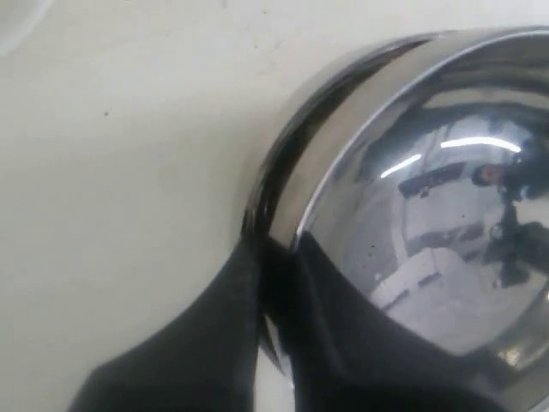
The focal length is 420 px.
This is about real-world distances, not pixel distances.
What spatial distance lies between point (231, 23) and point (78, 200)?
0.099m

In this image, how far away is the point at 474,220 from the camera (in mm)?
171

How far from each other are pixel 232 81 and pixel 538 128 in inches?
4.98

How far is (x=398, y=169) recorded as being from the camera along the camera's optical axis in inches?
6.50

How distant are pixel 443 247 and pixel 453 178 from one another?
2.8 cm

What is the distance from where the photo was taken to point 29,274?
180 mm

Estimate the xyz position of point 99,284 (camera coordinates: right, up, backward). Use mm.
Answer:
(-77, -43, -188)

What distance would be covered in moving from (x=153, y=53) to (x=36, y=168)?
67 millimetres

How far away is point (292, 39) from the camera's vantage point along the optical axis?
0.190 meters

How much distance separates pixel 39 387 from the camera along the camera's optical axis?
7.45 inches

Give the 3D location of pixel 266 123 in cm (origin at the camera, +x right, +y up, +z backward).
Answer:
(-0.3, 2.9, -19.4)

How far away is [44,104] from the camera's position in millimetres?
169

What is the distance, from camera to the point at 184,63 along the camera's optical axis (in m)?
0.180

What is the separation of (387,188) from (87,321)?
0.142m

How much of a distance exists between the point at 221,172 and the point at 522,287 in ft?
0.448

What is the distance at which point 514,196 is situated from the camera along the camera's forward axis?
0.565 ft

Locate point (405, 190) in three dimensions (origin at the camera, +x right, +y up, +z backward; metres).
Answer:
(0.052, -0.002, -0.166)

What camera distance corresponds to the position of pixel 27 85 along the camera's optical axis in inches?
6.56
